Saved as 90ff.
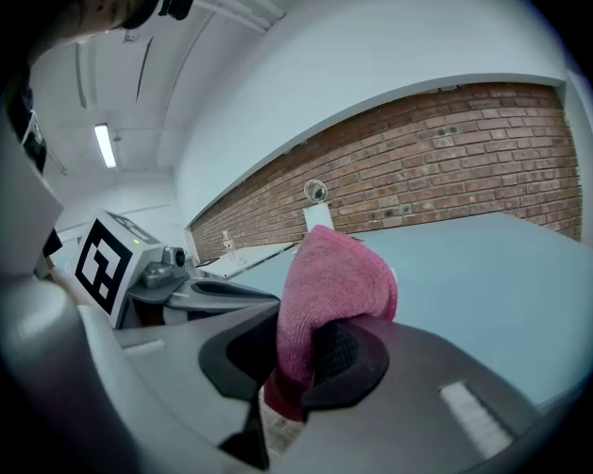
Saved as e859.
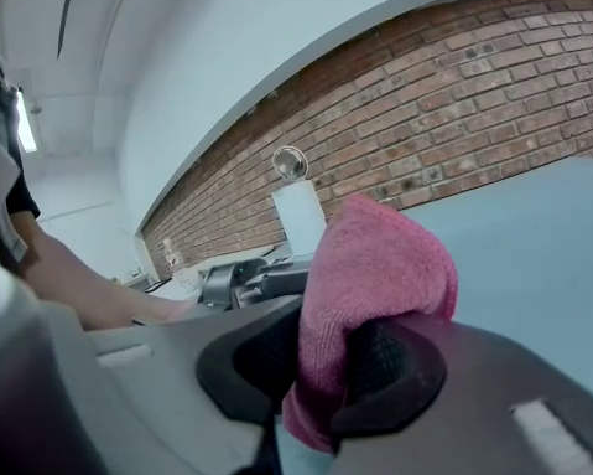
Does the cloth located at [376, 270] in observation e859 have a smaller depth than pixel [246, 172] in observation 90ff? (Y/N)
Y.
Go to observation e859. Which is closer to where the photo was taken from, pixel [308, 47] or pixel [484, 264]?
pixel [484, 264]
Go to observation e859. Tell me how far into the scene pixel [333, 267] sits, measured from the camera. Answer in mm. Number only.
92
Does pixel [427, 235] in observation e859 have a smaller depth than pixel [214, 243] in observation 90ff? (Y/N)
Y.
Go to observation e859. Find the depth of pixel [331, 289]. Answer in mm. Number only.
87
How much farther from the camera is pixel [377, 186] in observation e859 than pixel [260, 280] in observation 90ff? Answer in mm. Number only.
99
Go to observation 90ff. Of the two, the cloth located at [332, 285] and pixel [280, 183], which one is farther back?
pixel [280, 183]
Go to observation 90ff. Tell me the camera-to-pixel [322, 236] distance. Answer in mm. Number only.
103
